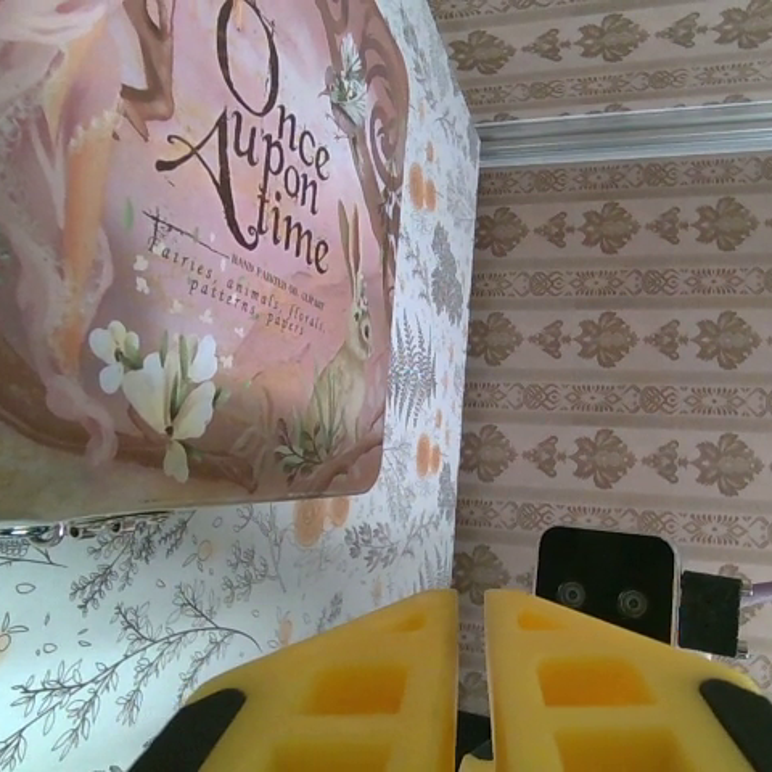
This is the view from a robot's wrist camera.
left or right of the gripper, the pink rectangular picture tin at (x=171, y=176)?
left
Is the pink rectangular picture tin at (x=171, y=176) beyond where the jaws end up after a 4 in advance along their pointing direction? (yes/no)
No.
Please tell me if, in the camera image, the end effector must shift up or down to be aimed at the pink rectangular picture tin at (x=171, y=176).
up
